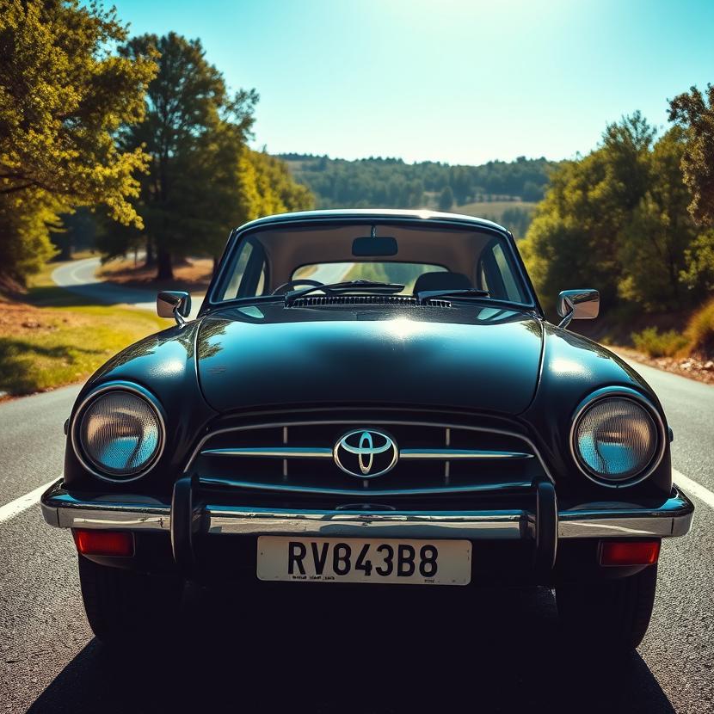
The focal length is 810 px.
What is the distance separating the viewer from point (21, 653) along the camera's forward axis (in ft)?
8.82

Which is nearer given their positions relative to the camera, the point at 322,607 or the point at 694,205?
the point at 322,607

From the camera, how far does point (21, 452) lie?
6.31 meters

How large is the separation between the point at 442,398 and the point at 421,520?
15.0 inches

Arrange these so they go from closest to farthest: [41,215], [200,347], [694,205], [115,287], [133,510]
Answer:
[133,510]
[200,347]
[694,205]
[41,215]
[115,287]

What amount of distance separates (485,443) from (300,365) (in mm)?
625

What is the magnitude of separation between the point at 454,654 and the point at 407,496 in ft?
2.45

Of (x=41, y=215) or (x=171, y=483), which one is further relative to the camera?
(x=41, y=215)

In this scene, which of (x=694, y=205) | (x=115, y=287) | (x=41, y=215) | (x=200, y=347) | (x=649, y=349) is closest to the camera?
(x=200, y=347)

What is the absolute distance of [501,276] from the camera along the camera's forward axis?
402 centimetres

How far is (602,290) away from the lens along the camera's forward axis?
39.4 meters

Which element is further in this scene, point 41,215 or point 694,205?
point 41,215

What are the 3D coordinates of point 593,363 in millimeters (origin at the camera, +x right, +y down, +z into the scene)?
(775, 21, 2657)

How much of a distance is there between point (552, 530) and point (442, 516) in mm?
309

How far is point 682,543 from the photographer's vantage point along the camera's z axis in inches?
158

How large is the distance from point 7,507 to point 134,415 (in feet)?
8.35

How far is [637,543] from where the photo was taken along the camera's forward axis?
93.0 inches

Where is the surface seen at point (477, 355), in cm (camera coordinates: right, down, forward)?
(40, 0, 267)

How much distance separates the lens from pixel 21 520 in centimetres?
429

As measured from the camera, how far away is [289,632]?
2878 millimetres

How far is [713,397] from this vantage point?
11128 mm

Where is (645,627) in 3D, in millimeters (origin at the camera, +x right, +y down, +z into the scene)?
(935, 876, 2636)

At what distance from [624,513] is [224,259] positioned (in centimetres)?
244
